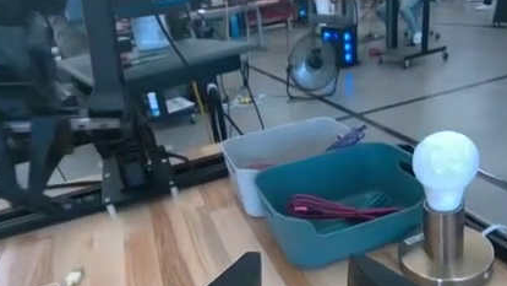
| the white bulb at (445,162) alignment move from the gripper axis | right: 149 mm, down: 39 mm |
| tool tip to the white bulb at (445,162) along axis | 255 mm |
